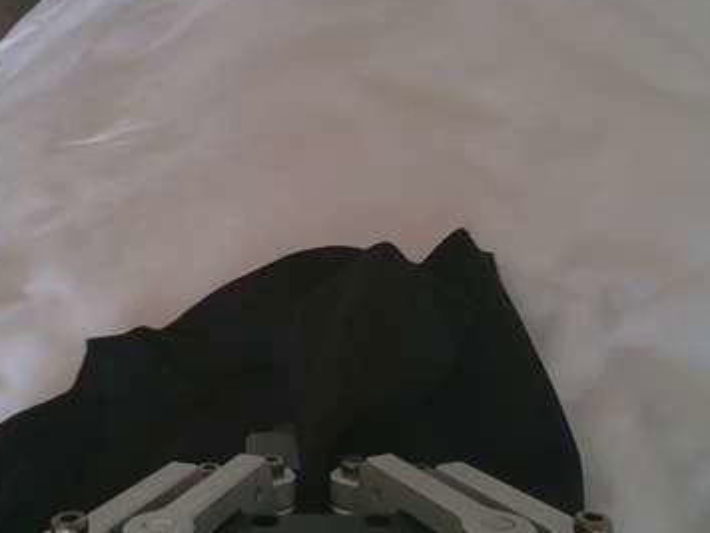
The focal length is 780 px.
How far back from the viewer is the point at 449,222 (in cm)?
33.7

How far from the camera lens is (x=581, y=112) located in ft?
1.178

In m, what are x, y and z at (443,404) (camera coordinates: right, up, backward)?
(0.026, -0.042, -0.242)

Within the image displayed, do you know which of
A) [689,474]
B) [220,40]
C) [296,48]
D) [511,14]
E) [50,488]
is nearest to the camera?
[689,474]

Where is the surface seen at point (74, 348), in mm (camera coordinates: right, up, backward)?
(-135, -40, -366)

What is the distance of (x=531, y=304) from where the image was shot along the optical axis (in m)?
0.285

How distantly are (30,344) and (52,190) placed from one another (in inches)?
7.71

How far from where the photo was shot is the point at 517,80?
0.402 m

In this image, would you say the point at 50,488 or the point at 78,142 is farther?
the point at 78,142

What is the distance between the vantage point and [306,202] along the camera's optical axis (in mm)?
392

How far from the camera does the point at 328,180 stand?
400 millimetres

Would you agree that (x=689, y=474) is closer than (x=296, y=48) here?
Yes

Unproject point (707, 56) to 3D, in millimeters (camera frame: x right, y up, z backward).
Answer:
(150, 90, -355)

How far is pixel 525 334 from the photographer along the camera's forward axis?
264 millimetres

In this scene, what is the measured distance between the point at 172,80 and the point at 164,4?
27.6 cm

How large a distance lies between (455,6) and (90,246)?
0.892 feet

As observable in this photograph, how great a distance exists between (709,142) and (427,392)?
157 millimetres

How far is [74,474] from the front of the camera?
0.987ft

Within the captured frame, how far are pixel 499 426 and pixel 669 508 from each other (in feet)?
0.155

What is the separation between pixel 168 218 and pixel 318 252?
0.425ft

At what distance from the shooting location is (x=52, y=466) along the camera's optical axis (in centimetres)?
30.4

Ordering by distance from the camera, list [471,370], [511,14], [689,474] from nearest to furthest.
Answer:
[689,474]
[471,370]
[511,14]

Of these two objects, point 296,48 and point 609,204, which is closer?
point 609,204
